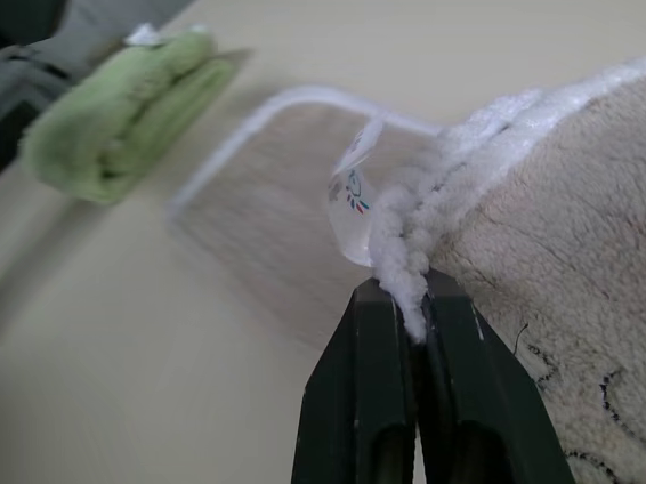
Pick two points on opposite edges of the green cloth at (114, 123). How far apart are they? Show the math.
Actual size ~ 16.2 cm
Edges: (53, 185), (205, 33)
Size in pixels = sqrt((205 - 53)**2 + (185 - 33)**2) = 215 px
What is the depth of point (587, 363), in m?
0.086
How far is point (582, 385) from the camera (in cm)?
8.5
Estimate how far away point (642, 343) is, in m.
0.084
